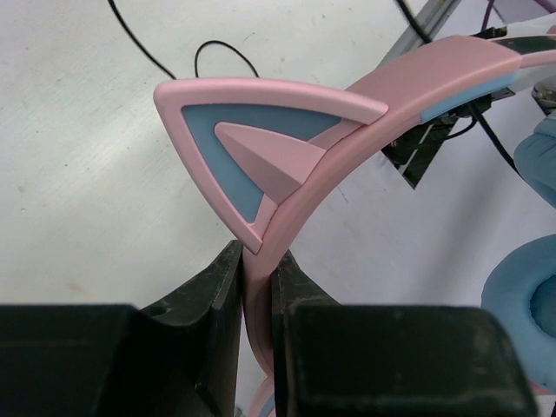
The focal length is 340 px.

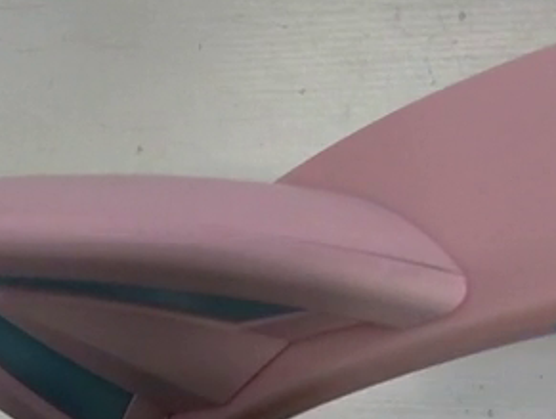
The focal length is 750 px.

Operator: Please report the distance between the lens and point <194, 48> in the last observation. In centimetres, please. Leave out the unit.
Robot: 29.9
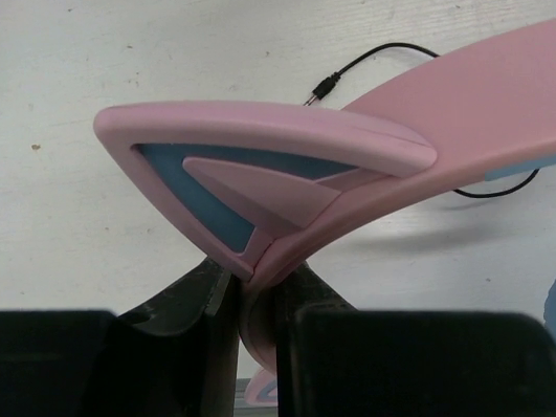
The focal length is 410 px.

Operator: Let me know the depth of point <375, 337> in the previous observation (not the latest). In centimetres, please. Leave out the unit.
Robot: 7.0
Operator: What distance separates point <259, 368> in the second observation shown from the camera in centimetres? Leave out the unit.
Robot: 8.1
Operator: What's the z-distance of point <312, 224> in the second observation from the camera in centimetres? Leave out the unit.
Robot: 6.7
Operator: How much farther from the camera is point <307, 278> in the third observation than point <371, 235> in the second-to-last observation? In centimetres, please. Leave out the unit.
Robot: 3.4
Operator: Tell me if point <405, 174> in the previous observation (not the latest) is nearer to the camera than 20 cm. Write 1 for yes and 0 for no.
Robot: 1
